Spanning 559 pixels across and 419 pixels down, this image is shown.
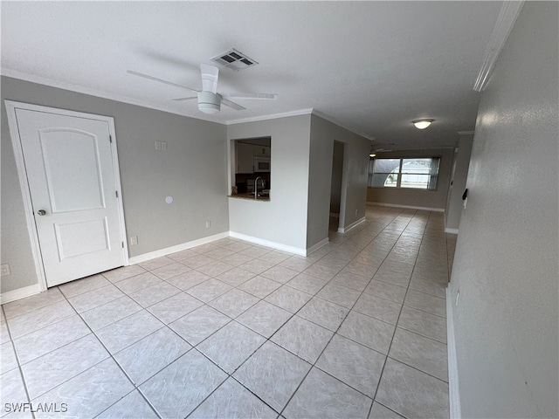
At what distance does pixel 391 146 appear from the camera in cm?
702

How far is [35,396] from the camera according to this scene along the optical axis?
4.58 feet

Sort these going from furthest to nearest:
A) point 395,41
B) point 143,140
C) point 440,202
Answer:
point 440,202
point 143,140
point 395,41

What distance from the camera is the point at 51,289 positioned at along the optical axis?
2.58 m

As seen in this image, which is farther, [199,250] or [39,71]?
[199,250]

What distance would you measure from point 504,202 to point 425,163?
8336 millimetres

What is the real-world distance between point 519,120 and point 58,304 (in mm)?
3886

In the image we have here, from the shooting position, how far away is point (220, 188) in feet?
14.4

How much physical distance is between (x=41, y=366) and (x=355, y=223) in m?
5.56

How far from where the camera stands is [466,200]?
7.52 ft

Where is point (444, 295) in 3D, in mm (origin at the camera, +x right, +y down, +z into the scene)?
(1893, 989, 2545)

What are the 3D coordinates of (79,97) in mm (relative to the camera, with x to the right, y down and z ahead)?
(-2326, -1302, 2568)

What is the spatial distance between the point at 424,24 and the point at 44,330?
373cm

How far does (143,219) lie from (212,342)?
2302 mm

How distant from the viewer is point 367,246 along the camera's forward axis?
4.17 m

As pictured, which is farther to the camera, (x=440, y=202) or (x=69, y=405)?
(x=440, y=202)

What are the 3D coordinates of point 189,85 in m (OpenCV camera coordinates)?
(-1.00, -1.37, 2.46)

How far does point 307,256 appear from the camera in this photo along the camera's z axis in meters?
3.67

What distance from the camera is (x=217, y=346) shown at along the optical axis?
1.80 metres

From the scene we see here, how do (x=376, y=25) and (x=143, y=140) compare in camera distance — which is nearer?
(x=376, y=25)

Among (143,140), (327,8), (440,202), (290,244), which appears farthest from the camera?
(440,202)

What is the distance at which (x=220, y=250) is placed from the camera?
3.88 meters

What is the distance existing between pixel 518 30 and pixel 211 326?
287cm
